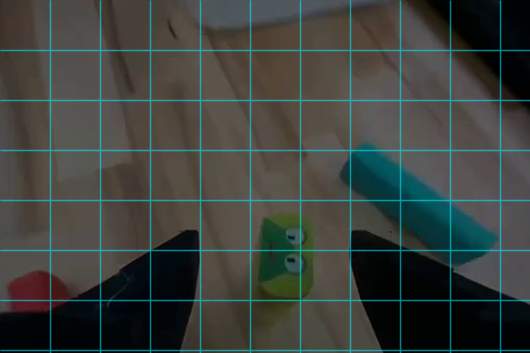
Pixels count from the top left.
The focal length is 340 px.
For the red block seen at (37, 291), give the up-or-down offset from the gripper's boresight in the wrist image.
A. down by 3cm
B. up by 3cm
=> A
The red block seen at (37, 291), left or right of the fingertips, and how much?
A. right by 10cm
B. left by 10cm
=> B
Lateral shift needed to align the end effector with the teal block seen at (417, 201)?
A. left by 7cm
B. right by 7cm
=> B
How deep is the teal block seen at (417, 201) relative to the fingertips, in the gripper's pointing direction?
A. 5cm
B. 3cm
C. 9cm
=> A
